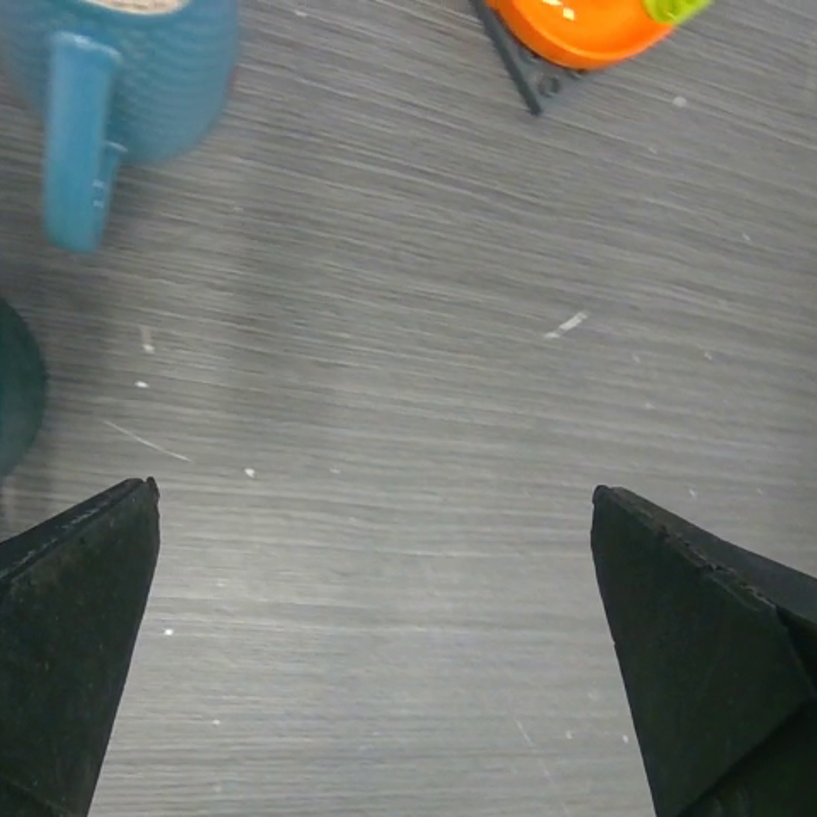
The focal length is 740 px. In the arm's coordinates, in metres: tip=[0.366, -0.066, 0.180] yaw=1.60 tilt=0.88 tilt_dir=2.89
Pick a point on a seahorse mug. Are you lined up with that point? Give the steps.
Seahorse mug: pixel (118, 63)
Going straight down, the gripper lands at: (255, 443)
Gap right in the image ~ -0.050 m
Gap up in the image ~ 0.110 m
Image right, in the arm's axes = (cos(yaw), sin(yaw)) = (cos(1.60), sin(1.60)) = (-0.029, 1.000)
Image up, in the arm's axes = (-sin(yaw), cos(yaw)) = (-1.000, -0.029)
Move = gap right * image right + gap up * image up = -0.050 * (-0.029, 1.000) + 0.110 * (-1.000, -0.029) = (-0.109, -0.053) m
Target = tip + move = (0.366, -0.066) + (-0.109, -0.053) = (0.257, -0.119) m
Length of the move = sqrt((-0.109)**2 + (-0.053)**2) = 0.121 m
Lined up (within 0.02 m)? 0.121 >= 0.02, so no
